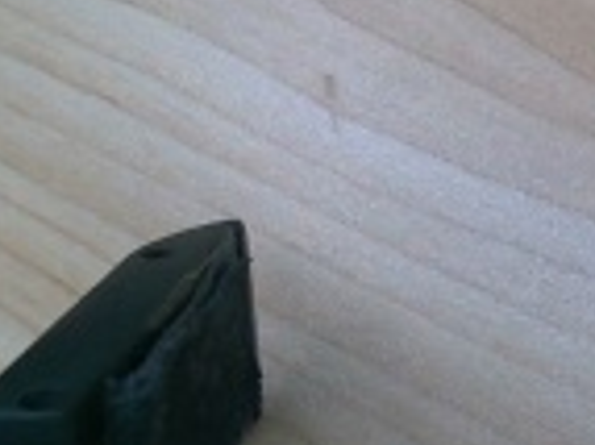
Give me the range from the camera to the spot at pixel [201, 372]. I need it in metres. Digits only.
0.077
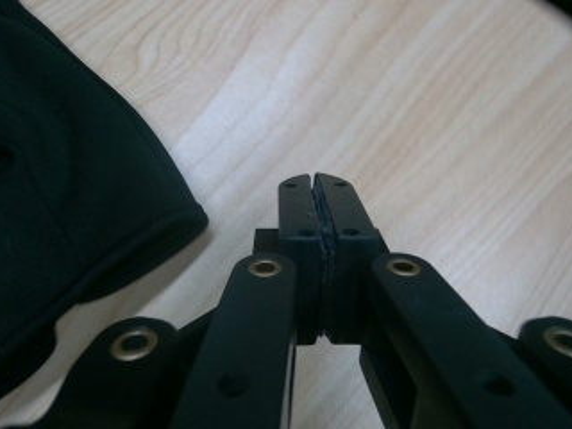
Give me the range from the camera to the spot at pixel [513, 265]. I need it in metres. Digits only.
0.133
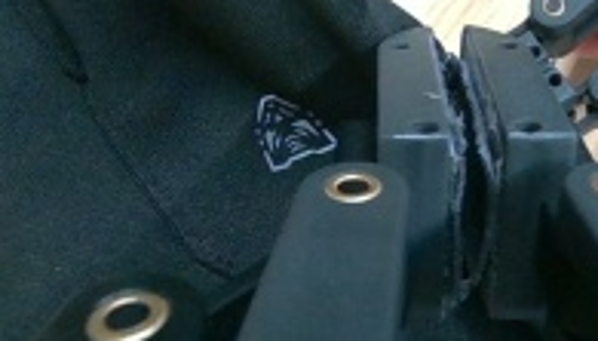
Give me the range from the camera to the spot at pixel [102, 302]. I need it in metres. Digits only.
0.067
